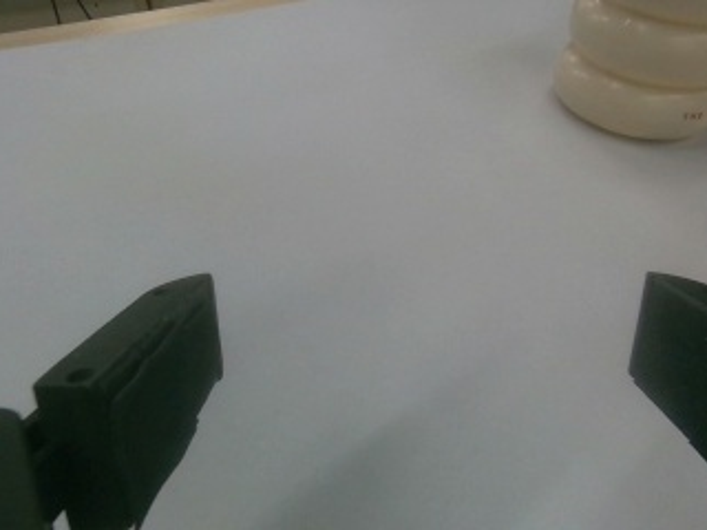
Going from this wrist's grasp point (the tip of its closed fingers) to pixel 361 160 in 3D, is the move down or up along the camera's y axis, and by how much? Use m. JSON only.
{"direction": "up", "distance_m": 0.062}

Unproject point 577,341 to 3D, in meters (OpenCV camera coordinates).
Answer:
(0.084, 0.029, 0.175)

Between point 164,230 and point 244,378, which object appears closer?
point 244,378

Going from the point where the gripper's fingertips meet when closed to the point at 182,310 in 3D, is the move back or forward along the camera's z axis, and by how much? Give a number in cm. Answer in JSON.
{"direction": "back", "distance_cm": 3.2}

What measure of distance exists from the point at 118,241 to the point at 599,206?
223 mm

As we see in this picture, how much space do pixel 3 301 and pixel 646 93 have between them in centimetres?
31.7

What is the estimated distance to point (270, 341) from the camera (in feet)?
0.570

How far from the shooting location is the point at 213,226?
0.215 meters

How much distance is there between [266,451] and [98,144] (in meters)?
0.197

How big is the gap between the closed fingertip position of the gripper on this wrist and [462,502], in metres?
0.068

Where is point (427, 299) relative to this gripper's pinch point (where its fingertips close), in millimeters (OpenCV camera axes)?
(13, 7, 76)

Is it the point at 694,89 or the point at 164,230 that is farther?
the point at 694,89

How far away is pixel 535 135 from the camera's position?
0.273 metres

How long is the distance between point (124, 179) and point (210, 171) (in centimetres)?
4.1

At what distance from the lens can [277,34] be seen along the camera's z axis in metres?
0.364

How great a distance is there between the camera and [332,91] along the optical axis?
30.4 centimetres

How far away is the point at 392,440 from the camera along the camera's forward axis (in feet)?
0.488

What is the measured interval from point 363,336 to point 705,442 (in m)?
0.115

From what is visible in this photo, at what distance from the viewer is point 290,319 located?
18.1 centimetres

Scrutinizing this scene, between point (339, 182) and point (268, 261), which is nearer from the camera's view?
point (268, 261)

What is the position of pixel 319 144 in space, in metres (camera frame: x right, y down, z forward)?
(-0.018, -0.066, 0.261)

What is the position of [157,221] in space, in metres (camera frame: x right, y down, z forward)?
(-0.087, -0.019, 0.217)

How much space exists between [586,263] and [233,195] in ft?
0.538

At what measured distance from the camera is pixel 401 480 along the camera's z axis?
141 millimetres

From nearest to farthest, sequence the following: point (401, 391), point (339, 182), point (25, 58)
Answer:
point (401, 391), point (339, 182), point (25, 58)

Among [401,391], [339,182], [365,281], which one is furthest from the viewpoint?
[339,182]

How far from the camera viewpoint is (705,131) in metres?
0.281
